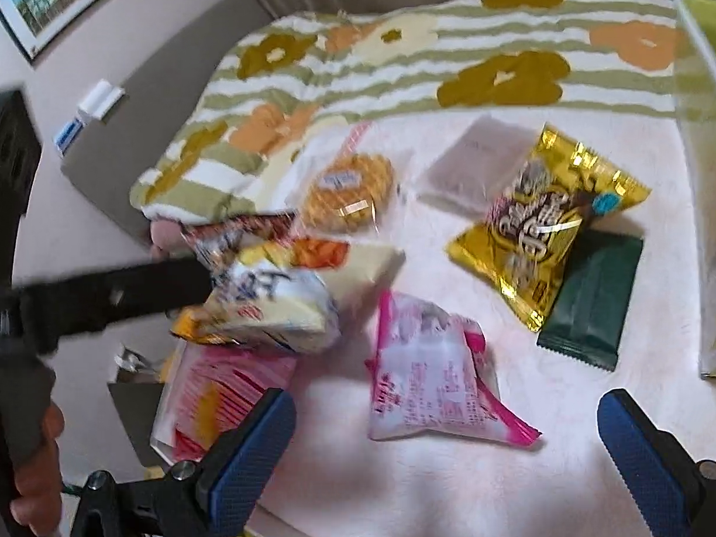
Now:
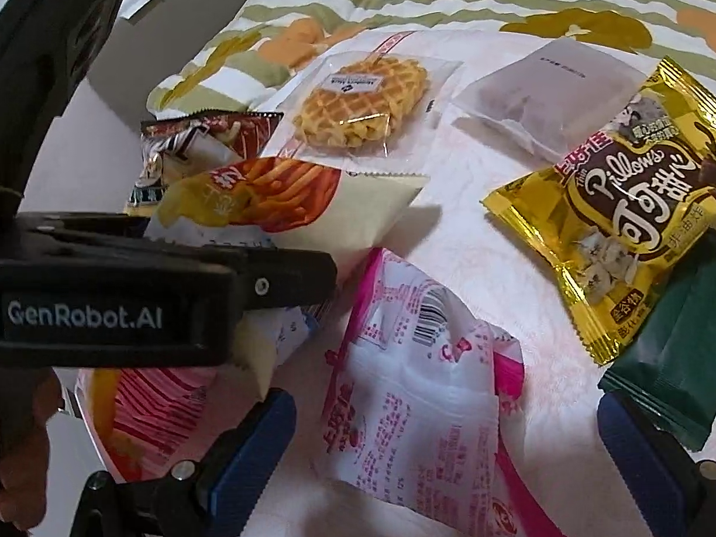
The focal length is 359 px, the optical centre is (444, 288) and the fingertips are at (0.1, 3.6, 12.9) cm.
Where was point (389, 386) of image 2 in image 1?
[411, 358]
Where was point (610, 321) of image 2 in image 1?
[533, 303]
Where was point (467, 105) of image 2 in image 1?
[423, 185]
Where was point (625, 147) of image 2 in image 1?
[519, 200]
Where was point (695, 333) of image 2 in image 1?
[591, 298]
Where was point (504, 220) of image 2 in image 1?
[459, 258]
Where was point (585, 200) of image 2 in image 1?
[501, 237]
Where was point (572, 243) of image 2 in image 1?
[502, 263]
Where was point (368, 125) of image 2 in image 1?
[360, 212]
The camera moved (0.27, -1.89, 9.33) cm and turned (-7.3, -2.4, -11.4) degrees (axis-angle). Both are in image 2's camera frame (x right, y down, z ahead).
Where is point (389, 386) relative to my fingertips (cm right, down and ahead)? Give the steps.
Same point in image 1: (411, 358)
Lens distortion: small
Corrected for the turn = (411, 358) rotated by (7.3, 2.4, 11.4) degrees = (418, 305)
Parallax in y = 305 − 386 = -81 px
Pixels from centre = 305 − 288 = 17 px
Depth = (focal length × move down − pixels from centre × move ahead) ÷ parallax = (359 × (-1.89) − 17 × 9.33) ÷ (-81) = (-678.51 − 158.61) ÷ (-81) = -837.12 ÷ (-81) = 10.3 cm
Right of the camera = (x − centre x) × depth ÷ focal length = (389 − 444) × 10.3 ÷ 359 = -1.6 cm
Down from the camera = (y − centre y) × depth ÷ focal length = (386 − 288) × 10.3 ÷ 359 = 2.8 cm
Offset = (right, down, depth) − fingertips = (-1.6, 2.8, 10.3) − (0.1, 3.6, 12.9) = (-1.7, -0.8, -2.6) cm
Is that point where the fingertips would close? maybe
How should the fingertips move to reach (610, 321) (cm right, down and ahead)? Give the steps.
Same point in image 1: (533, 303)
Lens distortion: too large to triangulate
Estimated depth ≈ 12.3 cm
Right of the camera ≈ 6.2 cm
Down from the camera ≈ 1.2 cm
Offset = (right, down, depth) − fingertips = (6.2, 1.2, 12.3) − (0.1, 3.6, 12.9) = (6.1, -2.4, -0.6) cm
Is that point where the fingertips would close? no
